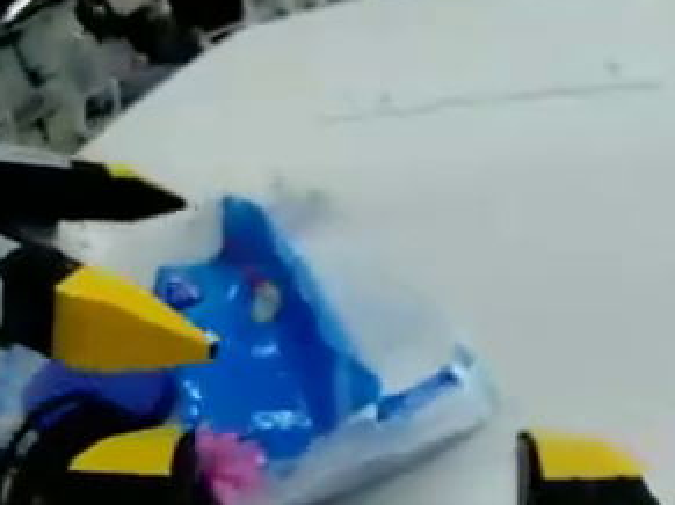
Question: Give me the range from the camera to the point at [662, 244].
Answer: The estimated depth of the point at [662, 244] from the camera is 19.4 centimeters.

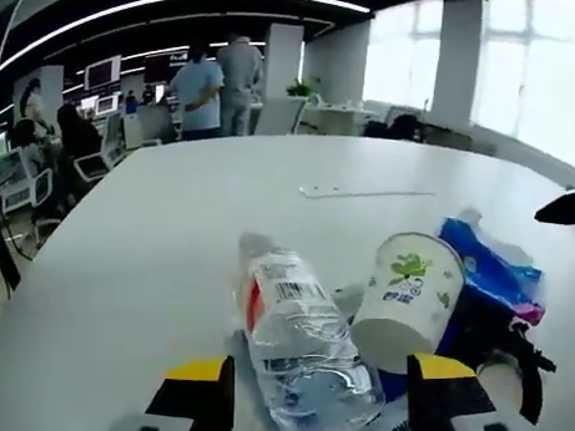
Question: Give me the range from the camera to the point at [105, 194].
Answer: The estimated depth of the point at [105, 194] from the camera is 45.5 centimeters.

